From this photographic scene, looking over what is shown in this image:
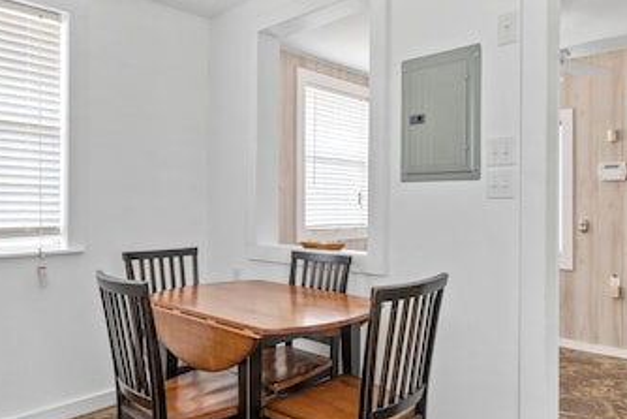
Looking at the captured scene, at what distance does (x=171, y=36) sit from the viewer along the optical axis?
11.5 feet

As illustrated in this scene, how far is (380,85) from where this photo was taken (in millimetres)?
2537

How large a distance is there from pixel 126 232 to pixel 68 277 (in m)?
0.42

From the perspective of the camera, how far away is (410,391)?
1811 millimetres

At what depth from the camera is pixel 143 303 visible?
1.75 m

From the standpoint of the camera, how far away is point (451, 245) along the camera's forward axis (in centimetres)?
226

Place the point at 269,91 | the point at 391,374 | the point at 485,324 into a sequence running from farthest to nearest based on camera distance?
the point at 269,91 > the point at 485,324 > the point at 391,374

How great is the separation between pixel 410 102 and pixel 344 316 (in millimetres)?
1043

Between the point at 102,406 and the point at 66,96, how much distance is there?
1777 mm

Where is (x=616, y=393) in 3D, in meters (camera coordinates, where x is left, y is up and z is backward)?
(-1.90, -1.15, -3.22)

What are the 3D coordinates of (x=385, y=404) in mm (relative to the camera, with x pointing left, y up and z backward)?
(-238, -630, -1713)

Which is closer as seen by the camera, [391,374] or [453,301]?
[391,374]

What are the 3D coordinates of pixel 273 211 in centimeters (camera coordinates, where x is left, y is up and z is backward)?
(25, -1, -341)

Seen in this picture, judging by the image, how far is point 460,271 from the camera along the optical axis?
2.22 meters

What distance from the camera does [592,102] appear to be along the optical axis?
4.11 m

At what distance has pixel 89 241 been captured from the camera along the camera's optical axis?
3138mm

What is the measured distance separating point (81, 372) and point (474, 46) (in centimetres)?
270

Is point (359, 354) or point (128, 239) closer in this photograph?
point (359, 354)

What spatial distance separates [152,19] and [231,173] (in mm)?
1071

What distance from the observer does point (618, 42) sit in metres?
3.64

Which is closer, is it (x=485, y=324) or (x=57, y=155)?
(x=485, y=324)

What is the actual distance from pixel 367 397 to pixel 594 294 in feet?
10.6

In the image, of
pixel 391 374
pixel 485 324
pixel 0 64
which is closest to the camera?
pixel 391 374
